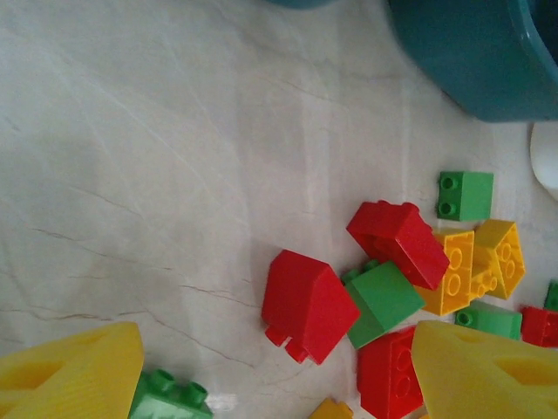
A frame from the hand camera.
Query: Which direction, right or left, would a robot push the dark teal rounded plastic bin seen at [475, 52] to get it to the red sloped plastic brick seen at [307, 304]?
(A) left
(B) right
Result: (A)
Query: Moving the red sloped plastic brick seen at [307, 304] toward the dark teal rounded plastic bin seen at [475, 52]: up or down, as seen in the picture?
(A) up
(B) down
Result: (A)
